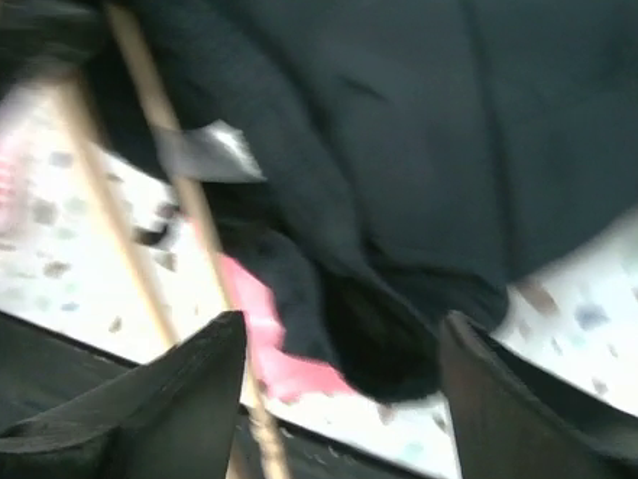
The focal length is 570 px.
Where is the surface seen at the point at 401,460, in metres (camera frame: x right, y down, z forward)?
(0.051, 0.138, 0.349)

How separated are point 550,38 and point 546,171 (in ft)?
0.223

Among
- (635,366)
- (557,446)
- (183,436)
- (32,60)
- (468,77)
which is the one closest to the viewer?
(557,446)

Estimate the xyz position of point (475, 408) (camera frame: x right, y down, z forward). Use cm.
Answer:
(3.1, 3.3, 11.0)

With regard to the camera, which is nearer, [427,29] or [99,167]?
[99,167]

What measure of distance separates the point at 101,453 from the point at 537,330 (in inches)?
11.68

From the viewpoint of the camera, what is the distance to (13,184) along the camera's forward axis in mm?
475

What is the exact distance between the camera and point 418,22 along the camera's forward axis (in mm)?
287

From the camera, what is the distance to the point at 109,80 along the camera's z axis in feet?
0.879

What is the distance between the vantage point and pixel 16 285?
0.476 metres

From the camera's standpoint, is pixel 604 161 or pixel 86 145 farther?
pixel 604 161

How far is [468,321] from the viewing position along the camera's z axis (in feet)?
0.438

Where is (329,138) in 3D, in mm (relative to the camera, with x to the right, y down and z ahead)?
(5, -52, 292)

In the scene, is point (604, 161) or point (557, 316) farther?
point (557, 316)

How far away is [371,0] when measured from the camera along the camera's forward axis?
30.3cm

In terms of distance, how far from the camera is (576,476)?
0.060m

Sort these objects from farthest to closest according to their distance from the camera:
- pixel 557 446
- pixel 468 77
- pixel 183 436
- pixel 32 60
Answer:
pixel 468 77, pixel 32 60, pixel 183 436, pixel 557 446

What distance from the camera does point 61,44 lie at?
0.186 meters

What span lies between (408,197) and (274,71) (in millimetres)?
93

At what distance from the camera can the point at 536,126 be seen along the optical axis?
0.873 ft

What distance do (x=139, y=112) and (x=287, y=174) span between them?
0.077 metres

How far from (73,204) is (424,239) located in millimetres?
302
